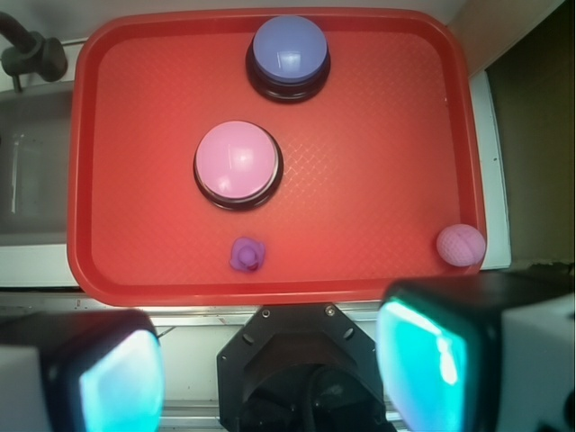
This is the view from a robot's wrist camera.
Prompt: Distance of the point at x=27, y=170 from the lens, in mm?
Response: Roughly 314 mm.

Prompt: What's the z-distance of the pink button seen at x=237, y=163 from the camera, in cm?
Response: Roughly 26.6 cm.

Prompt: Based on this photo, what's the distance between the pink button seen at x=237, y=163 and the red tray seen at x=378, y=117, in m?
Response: Roughly 0.167 m.

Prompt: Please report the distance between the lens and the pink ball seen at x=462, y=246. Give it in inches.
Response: Roughly 10.9 in.

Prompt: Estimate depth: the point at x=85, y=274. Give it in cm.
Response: Roughly 28.2 cm.

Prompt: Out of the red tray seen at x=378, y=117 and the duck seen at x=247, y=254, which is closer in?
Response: The duck.

